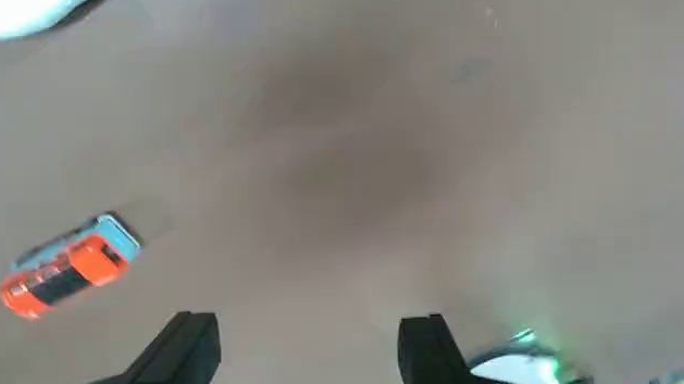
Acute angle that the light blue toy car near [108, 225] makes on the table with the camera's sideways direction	5°
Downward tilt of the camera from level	59°
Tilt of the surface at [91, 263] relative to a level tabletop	14°
